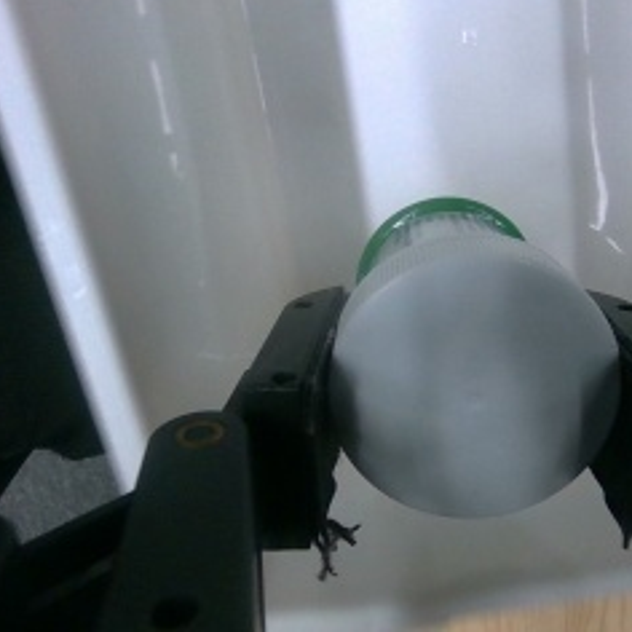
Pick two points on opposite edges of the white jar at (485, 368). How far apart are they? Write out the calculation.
Physical size ≈ 4.2 cm
Opposite edges: (340, 317), (615, 415)
Size in pixels = √((615 - 340)² + (415 - 317)²) = 292 px
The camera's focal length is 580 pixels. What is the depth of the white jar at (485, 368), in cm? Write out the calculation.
Depth = focal length × physical size / size in pixels = 580 × 4.2 / 292 = 8.3 cm
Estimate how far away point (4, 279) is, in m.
0.256
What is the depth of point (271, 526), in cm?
7.9
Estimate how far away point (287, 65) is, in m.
0.202
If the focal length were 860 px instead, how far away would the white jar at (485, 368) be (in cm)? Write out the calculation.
Depth = focal length × physical size / size in pixels = 860 × 4.2 / 292 = 12.4 cm
